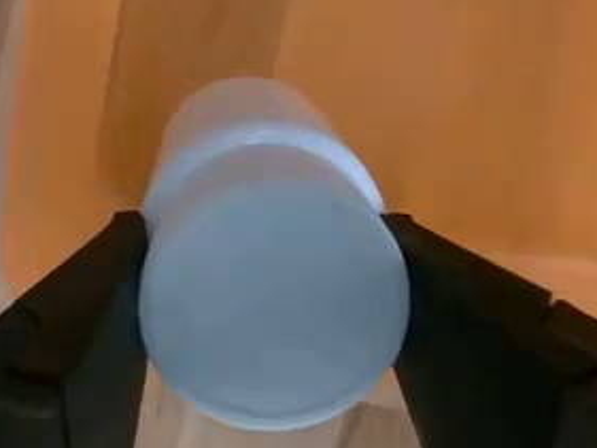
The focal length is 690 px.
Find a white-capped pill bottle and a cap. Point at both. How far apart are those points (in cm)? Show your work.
White-capped pill bottle: at (270, 279), depth: about 8.6 cm
Cap: at (162, 238), depth: about 8.7 cm
Difference across the image: about 1.4 cm
Depth difference = 8.7 - 8.6 = 0.1 cm
Total distance = sqrt(difference across the image^2 + depth difference^2) = sqrt(1.4^2 + 0.1^2) = 1.4 cm
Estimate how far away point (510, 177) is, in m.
0.189
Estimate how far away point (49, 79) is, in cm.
18.3
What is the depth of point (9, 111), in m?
0.184
